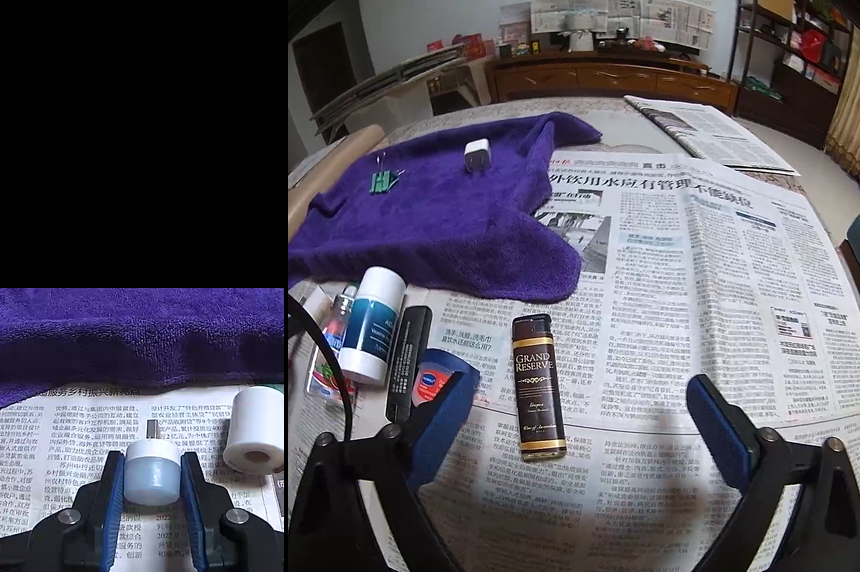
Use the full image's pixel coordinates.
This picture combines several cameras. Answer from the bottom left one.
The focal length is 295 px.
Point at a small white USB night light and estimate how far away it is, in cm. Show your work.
Pixel: (151, 473)
Edges: (125, 462), (180, 464)
Size in the image = sqrt((180 - 125)^2 + (464 - 462)^2) = 55 px
Physical size ≈ 2.1 cm
Distance = focal length * physical size / size in the image = 295 * 2.1 / 55 = 11.3 cm
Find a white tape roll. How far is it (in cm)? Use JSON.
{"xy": [257, 432], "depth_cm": 11.3}
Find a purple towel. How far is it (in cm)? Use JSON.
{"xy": [180, 308], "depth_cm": 19.4}
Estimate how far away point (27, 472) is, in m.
0.12
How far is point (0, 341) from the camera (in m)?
0.13
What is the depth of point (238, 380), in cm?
16.1
